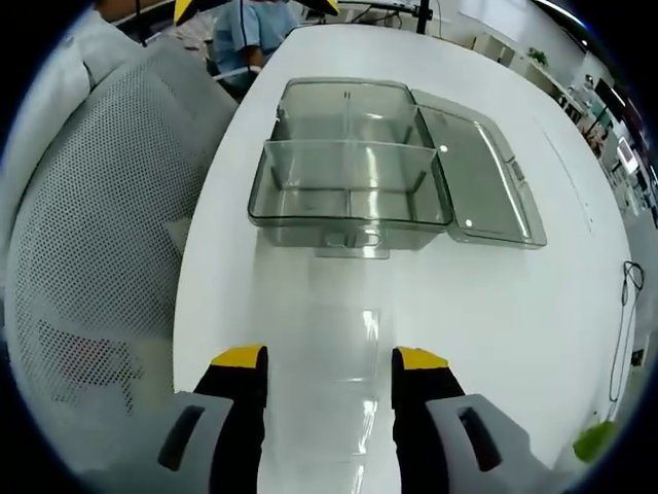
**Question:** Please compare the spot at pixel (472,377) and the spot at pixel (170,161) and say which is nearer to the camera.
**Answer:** the spot at pixel (472,377)

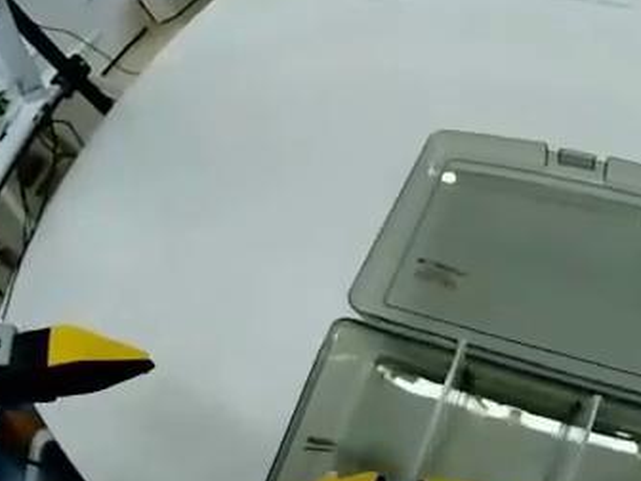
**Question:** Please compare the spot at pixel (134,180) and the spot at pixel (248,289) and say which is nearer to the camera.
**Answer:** the spot at pixel (248,289)

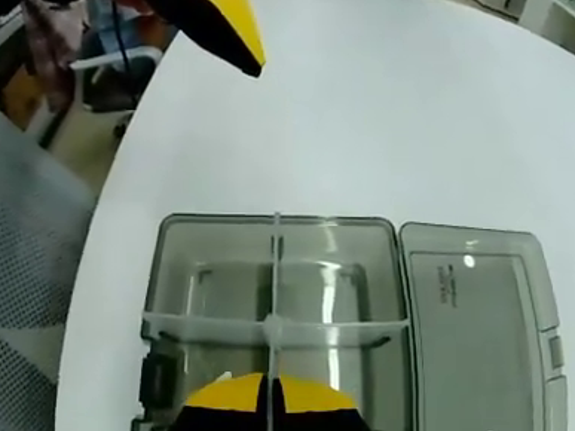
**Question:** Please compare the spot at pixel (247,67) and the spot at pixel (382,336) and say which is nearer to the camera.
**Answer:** the spot at pixel (247,67)

